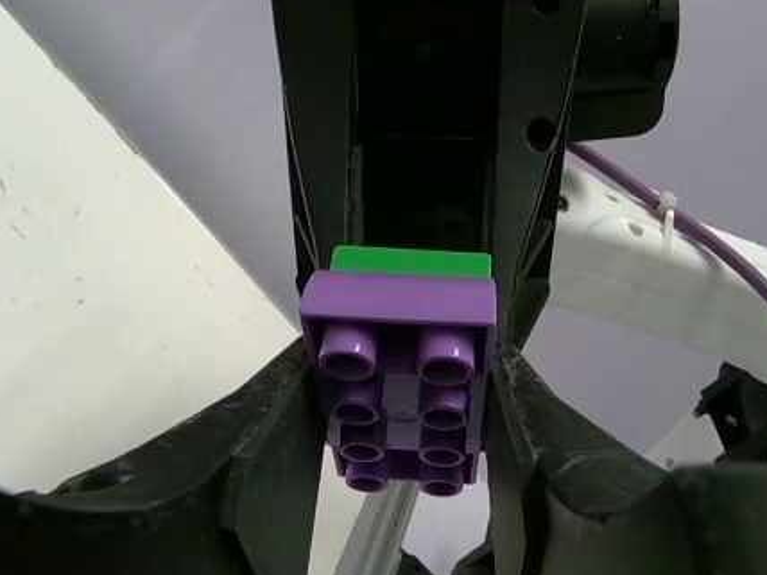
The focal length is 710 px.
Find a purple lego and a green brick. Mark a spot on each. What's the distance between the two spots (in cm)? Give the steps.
Purple lego: pixel (398, 341), depth ≈ 12.6 cm
Green brick: pixel (350, 258), depth ≈ 13.2 cm
Difference in the image plane ≈ 1.8 cm
Depth difference = 13.2 - 12.6 = 0.6 cm
Straight-line distance = √(difference in the image plane² + depth difference²) = √(1.8² + 0.6²) = 1.9 cm
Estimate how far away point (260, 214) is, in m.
0.759
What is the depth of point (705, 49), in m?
0.613
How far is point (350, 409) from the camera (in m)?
0.134
